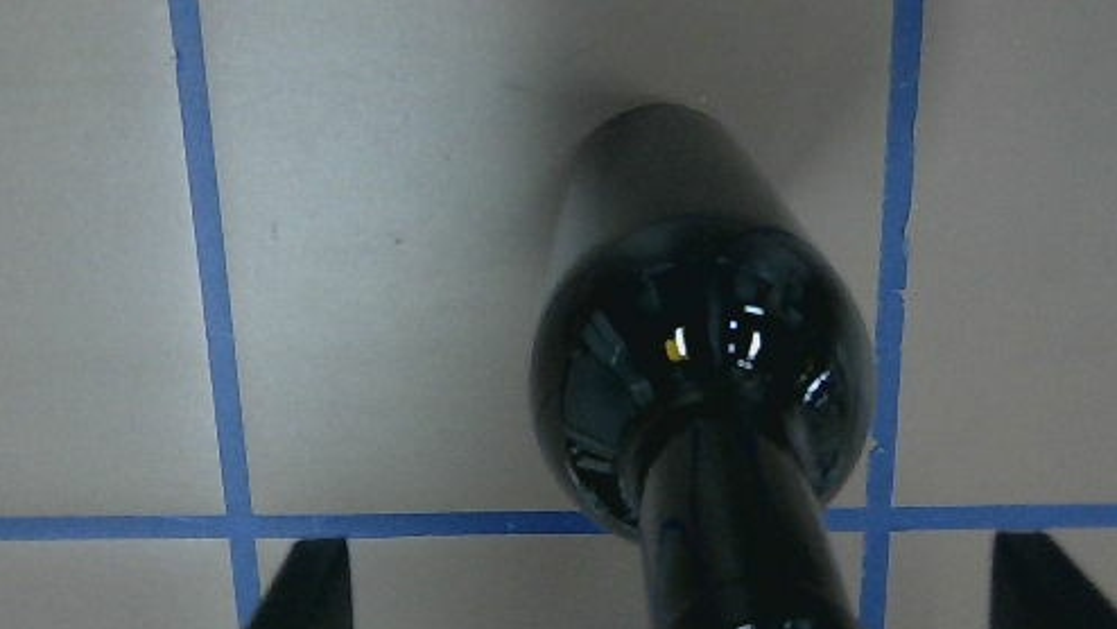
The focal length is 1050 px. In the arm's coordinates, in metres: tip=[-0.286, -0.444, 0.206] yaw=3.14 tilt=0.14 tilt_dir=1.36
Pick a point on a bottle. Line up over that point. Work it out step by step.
Bottle: at (699, 358)
Where the gripper would land: (663, 558)
Gap right in the picture ≈ 0.008 m
Gap up in the picture ≈ 0.016 m
Picture right, in the arm's axes = (cos(yaw), sin(yaw)) = (cos(3.14), sin(3.14)) = (-1.000, 0.002)
Picture up, in the arm's axes = (-sin(yaw), cos(yaw)) = (-0.002, -1.000)
Move = gap right × picture right + gap up × picture up = 0.008 × (-1.000, 0.002) + 0.016 × (-0.002, -1.000) = (-0.008, -0.016) m
New position = tip + move = (-0.286, -0.444) + (-0.008, -0.016) = (-0.294, -0.460) m
Distance to move = √((-0.008)² + (-0.016)²) = 0.018 m
Already lined up (within 0.02 m)? 0.018 < 0.02, so yes
